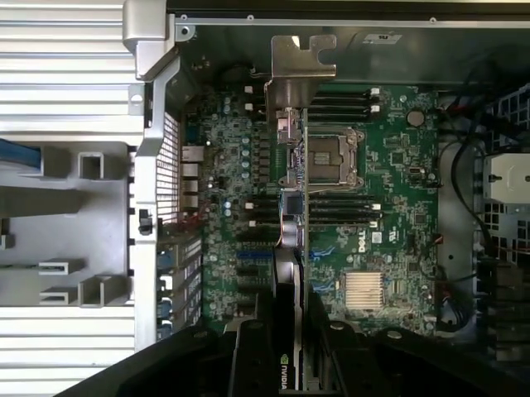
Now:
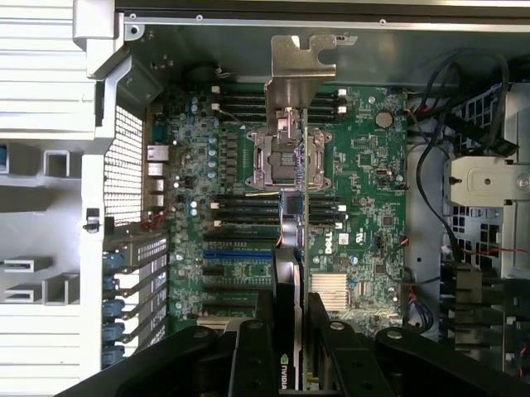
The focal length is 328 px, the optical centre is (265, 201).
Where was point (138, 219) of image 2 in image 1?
[175, 220]
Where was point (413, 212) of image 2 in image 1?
[445, 209]
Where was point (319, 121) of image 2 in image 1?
[351, 121]
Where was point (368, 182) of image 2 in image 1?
[401, 180]
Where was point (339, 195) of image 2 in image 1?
[372, 194]
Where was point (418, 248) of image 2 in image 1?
[450, 246]
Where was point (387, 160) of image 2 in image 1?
[419, 159]
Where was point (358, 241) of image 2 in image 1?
[391, 239]
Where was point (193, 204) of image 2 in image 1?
[227, 205]
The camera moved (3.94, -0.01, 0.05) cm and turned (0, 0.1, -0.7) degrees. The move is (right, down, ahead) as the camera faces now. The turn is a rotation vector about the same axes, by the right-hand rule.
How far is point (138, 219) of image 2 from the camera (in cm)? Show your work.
Match in image 1: (175, 220)
Lens distortion: small
With the camera's turn undone = (175, 220) rotated by (0, -0.1, 0.7) degrees = (174, 219)
Shift in x = 174 - 138 = 36 px
Pixels from centre = 174 - 265 = -91 px
Depth = (focal length × move right - pixels from centre × move ahead) / shift = (328 × 3.94 - (-91) × 0.05) / 36 = (1292.32 - (-4.55)) / 36 = 1296.87 / 36 = 36.0 cm
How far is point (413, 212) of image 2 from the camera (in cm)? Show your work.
Match in image 1: (445, 209)
Lens distortion: small
With the camera's turn undone = (445, 209) rotated by (0, -0.1, 0.7) degrees = (444, 211)
Shift in x = 444 - 413 = 31 px
Pixels from centre = 444 - 265 = 179 px
Depth = (focal length × move right - pixels from centre × move ahead) / shift = (328 × 3.94 - 179 × 0.05) / 31 = (1292.32 - 8.95) / 31 = 1283.37 / 31 = 41.4 cm
